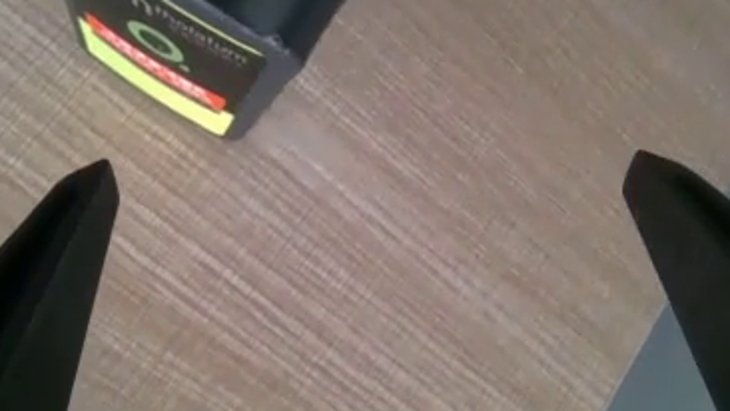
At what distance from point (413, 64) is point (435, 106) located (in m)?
0.017

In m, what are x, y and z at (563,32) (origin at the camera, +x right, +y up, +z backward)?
(0.075, 0.067, -0.255)

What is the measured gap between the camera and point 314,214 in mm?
220

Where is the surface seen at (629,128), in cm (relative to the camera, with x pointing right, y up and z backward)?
(10.3, 3.0, -26.4)

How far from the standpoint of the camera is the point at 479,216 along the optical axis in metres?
0.241

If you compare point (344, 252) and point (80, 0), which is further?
point (344, 252)

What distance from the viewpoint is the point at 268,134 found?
21.6cm

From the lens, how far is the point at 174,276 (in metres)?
0.204

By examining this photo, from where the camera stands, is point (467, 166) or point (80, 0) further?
point (467, 166)

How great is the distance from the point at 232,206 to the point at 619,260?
15.3cm

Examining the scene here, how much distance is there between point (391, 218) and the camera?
0.752 feet

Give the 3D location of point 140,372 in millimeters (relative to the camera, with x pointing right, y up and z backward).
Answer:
(-71, -53, -199)

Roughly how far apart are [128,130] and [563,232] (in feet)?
0.533

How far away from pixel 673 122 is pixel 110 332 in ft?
0.751

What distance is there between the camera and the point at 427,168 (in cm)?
23.5

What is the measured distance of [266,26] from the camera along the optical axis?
0.396 ft

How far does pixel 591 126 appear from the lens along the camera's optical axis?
25.8 centimetres

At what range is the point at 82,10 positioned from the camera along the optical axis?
6.09 inches

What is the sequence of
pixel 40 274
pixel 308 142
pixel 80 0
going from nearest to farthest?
1. pixel 40 274
2. pixel 80 0
3. pixel 308 142

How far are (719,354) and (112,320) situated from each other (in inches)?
6.49

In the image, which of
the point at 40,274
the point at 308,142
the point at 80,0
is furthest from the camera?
the point at 308,142

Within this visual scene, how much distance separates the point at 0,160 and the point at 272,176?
0.084 metres

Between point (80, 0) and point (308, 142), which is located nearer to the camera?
point (80, 0)
